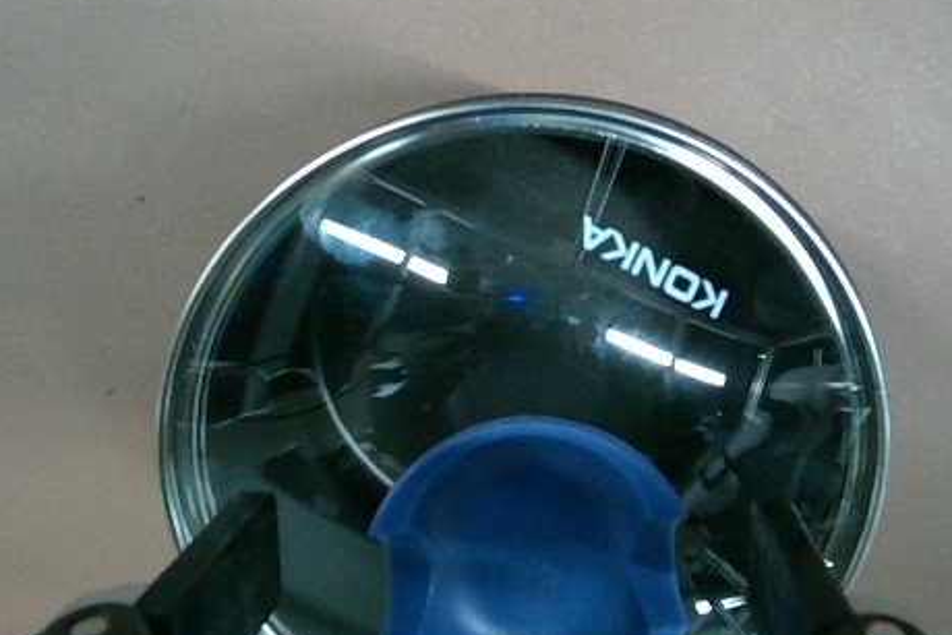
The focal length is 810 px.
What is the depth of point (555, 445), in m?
0.149
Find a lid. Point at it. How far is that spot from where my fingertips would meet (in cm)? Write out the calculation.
Where the fingertips would meet: pixel (515, 545), depth ≈ 16.4 cm
Lid: pixel (506, 255), depth ≈ 19.6 cm
Forward = object depth − fingertip depth = 19.6 − 16.4 = 3.2 cm
Right of the fingertips ≈ -0.4 cm
Down from the fingertips ≈ -5.9 cm
Distance = √(forward² + right² + down²) = √(3.2² + (-0.4)² + (-5.9)²) = 6.7 cm
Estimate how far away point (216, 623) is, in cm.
12.4
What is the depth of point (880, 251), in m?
0.270
